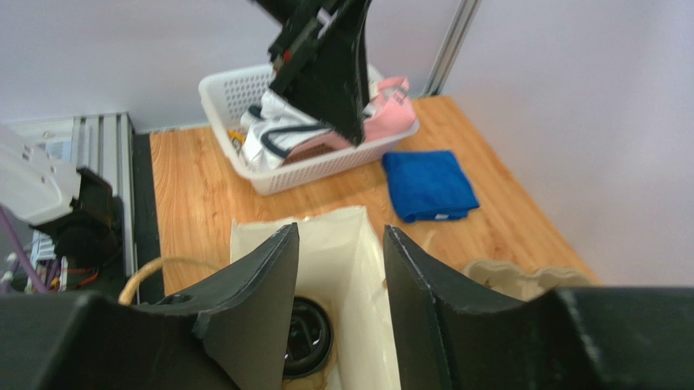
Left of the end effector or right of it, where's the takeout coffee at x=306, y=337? The takeout coffee at x=306, y=337? left.
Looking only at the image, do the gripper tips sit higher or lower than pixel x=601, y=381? The gripper tips are higher in the image.
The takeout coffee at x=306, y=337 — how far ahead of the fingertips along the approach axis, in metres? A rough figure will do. Approx. 0.05 m.
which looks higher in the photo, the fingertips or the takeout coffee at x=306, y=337 In the photo, the fingertips appear higher than the takeout coffee at x=306, y=337.
